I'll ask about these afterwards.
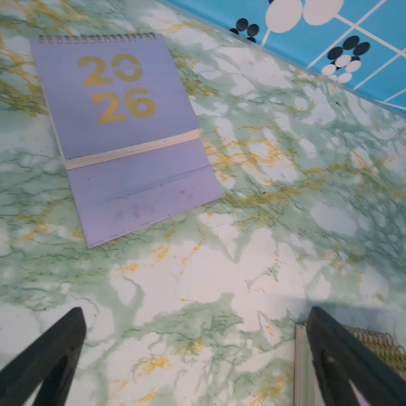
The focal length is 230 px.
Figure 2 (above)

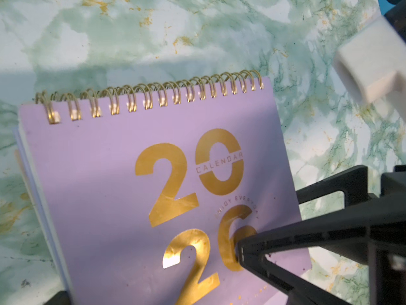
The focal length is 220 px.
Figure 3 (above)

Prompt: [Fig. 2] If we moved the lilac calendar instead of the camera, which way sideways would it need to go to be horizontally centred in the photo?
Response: right

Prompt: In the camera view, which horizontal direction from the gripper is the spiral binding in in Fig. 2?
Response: left

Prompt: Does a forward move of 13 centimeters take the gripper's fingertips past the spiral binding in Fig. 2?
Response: nope

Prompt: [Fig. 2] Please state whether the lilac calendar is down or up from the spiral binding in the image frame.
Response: down

